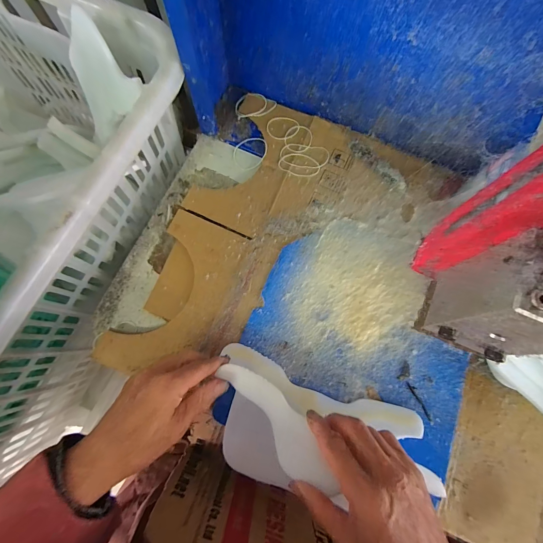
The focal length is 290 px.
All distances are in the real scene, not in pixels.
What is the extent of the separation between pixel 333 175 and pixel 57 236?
38.5 cm

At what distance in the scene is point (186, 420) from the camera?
27.5 centimetres

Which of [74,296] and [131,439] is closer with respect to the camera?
[131,439]

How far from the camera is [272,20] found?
1.269 feet

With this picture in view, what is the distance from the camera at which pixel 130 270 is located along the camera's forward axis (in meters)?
0.434

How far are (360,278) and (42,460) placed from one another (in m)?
0.393

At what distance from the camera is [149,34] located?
0.392m

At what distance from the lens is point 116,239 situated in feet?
1.491

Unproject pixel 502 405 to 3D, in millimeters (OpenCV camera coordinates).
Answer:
(308, 178, 384)

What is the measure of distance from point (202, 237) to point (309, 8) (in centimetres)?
32.0

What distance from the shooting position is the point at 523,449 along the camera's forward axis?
1.218 feet

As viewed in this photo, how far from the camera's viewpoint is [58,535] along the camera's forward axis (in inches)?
8.51

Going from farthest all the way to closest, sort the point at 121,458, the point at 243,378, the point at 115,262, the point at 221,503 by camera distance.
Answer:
the point at 115,262 → the point at 221,503 → the point at 243,378 → the point at 121,458

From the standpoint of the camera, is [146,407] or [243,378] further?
[243,378]

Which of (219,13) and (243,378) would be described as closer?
(243,378)

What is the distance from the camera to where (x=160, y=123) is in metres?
0.436

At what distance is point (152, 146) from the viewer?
44.9 centimetres

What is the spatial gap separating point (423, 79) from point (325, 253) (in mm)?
255

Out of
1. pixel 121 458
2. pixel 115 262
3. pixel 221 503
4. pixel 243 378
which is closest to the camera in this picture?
pixel 121 458

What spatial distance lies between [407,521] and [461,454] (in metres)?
0.206

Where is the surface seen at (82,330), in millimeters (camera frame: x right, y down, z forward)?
(-319, 99, 487)

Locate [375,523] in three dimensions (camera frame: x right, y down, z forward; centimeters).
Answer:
(7.9, 19.2, 22.0)

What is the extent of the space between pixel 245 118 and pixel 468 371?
1.702ft
